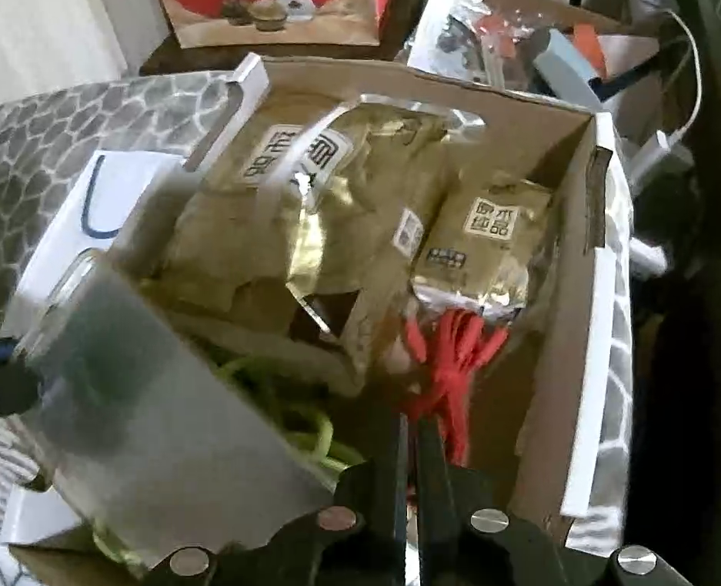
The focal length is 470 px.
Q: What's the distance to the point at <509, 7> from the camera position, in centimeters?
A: Roughly 56.9 cm from the viewpoint.
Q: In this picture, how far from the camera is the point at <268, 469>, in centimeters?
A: Close to 13.1 cm.
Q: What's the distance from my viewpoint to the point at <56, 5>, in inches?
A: 17.0 in.
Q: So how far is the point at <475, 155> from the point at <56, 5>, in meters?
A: It's about 0.584 m.
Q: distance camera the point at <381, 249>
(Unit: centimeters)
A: I'd say 17.6 cm.
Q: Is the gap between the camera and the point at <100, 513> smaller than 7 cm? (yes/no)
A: no
